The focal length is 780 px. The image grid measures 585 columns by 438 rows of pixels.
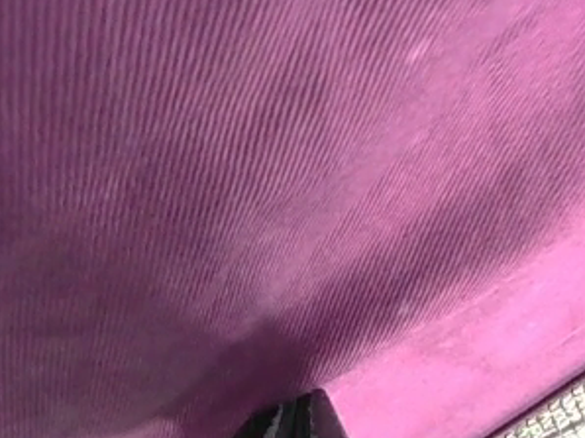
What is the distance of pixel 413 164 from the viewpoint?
0.103 metres

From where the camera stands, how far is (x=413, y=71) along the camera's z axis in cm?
8.8

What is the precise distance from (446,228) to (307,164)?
39 millimetres

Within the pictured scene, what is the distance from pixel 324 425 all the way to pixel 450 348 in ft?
0.221

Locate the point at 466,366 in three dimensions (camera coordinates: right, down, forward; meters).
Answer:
(0.044, 0.037, 0.190)

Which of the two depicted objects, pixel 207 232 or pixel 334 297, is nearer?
pixel 207 232

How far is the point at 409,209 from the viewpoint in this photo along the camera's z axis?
0.112m

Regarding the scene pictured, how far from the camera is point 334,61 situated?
0.081 metres

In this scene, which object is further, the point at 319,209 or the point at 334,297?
the point at 334,297

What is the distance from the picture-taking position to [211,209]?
0.296 feet

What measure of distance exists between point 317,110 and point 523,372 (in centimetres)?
16.0

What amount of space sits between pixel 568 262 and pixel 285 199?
90 mm

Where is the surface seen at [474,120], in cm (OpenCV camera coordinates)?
(2.4, -1.3, 10.1)

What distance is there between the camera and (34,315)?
0.297 feet

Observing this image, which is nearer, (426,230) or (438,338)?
(426,230)

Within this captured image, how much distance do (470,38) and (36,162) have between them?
4.8 centimetres

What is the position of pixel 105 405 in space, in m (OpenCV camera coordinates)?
(-0.029, 0.029, 0.117)

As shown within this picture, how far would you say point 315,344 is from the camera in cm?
13.6

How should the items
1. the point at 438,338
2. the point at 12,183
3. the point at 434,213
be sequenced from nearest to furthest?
the point at 12,183 → the point at 434,213 → the point at 438,338

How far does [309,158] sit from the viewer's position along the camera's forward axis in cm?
9.2

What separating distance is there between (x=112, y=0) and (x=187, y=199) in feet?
0.091

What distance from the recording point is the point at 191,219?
9.0 cm

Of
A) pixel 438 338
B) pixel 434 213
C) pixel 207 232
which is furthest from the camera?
pixel 438 338
